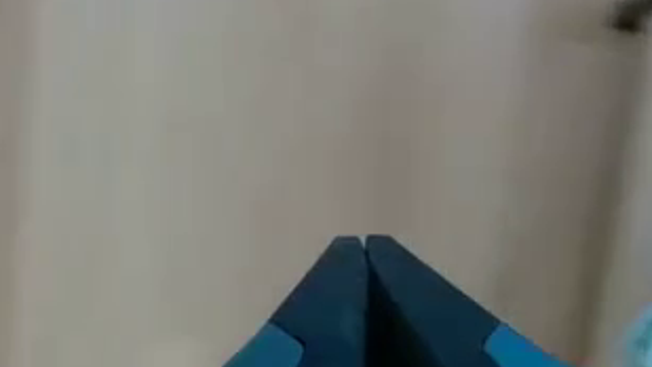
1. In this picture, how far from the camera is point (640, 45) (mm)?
around 317 millimetres
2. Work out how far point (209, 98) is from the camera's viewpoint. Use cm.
around 32.5 centimetres
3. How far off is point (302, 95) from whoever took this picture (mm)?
around 324 millimetres
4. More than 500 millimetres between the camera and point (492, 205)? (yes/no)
no
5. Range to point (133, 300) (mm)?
around 337 millimetres
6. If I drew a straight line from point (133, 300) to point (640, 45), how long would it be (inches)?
around 10.6 inches
